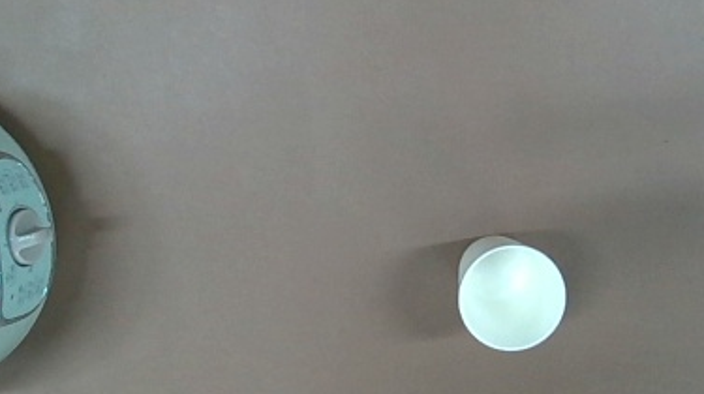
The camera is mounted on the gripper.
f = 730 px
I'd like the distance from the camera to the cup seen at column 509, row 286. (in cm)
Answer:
51 cm
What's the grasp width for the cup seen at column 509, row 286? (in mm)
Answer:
76 mm
